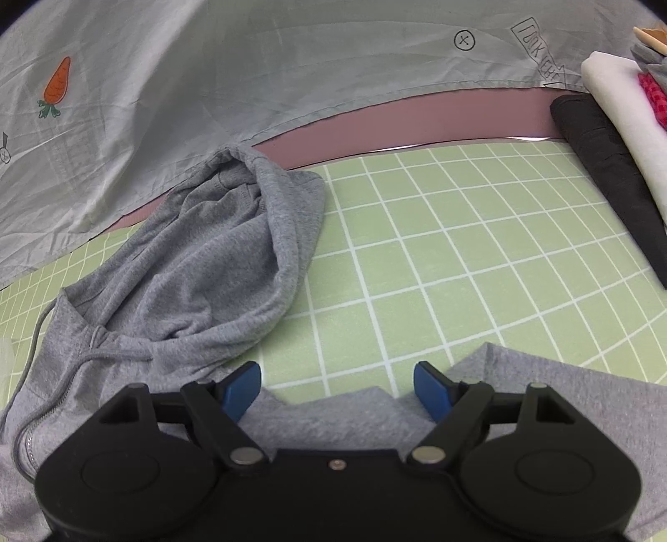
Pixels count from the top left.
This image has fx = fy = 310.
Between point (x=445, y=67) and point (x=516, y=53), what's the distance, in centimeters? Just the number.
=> 11
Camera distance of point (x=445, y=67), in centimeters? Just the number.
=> 26
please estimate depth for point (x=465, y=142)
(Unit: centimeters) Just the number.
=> 32
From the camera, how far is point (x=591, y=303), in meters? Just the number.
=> 0.18
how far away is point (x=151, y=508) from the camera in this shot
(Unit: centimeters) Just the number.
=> 3
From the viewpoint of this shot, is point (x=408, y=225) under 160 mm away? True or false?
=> False.
